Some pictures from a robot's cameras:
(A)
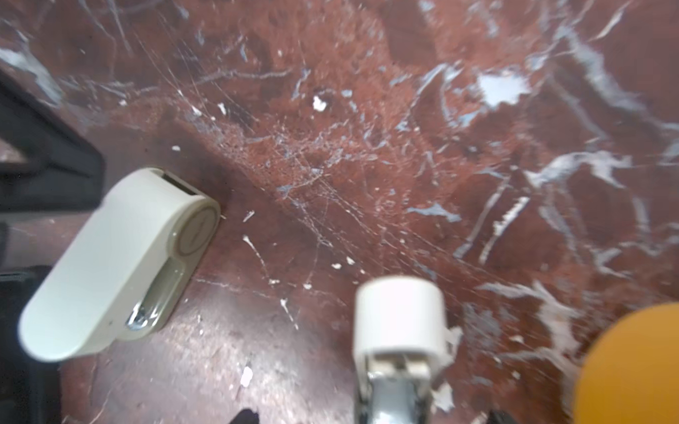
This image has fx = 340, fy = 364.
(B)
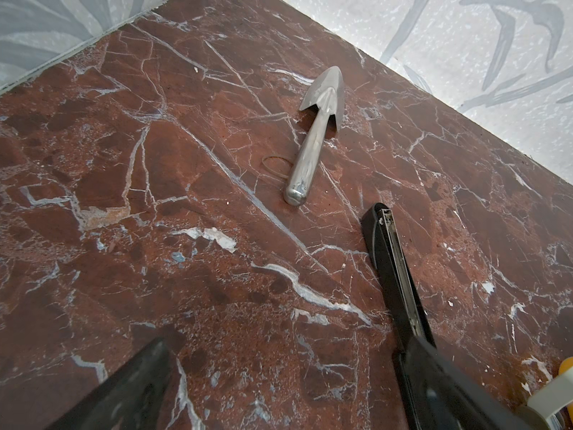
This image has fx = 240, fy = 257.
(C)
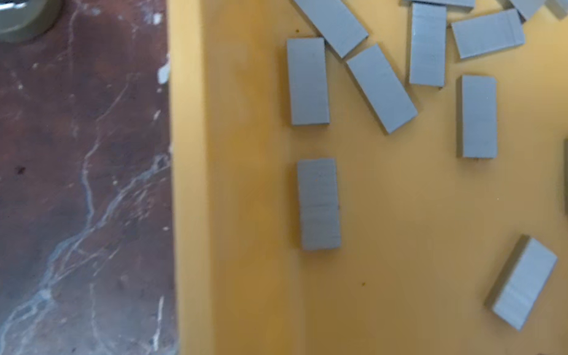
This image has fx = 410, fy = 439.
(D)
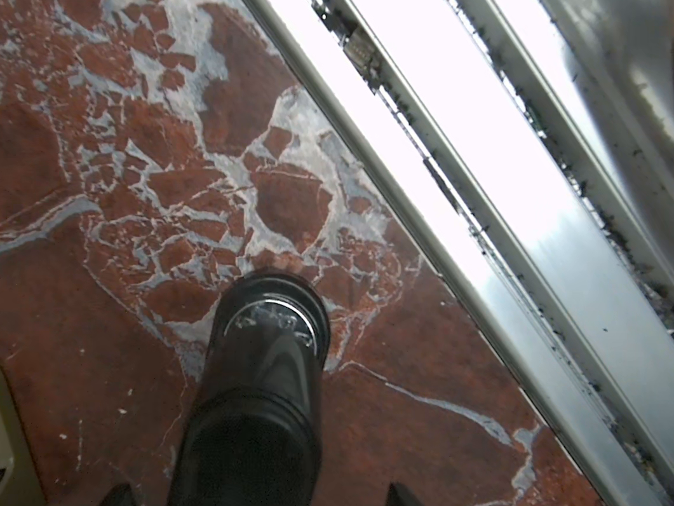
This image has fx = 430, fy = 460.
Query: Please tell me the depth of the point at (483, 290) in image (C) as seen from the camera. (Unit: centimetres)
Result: 13.2 cm
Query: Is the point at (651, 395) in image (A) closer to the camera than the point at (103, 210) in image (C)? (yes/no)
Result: Yes
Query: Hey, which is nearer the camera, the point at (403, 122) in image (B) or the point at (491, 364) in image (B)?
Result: The point at (491, 364) in image (B)
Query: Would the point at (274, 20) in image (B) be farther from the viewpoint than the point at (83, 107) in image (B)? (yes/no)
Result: Yes
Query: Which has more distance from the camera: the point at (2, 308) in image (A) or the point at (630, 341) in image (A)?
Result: The point at (2, 308) in image (A)
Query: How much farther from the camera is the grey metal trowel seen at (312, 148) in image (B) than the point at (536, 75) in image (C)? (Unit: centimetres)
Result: 13.6 cm
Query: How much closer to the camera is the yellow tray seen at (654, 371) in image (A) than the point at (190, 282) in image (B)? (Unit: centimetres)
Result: 11.1 cm
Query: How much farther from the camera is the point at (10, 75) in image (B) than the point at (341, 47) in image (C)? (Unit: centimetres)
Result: 12.1 cm
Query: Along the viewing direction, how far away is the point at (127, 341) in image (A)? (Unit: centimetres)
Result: 14.9 cm
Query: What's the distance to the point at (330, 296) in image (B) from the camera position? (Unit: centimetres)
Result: 23.2 cm
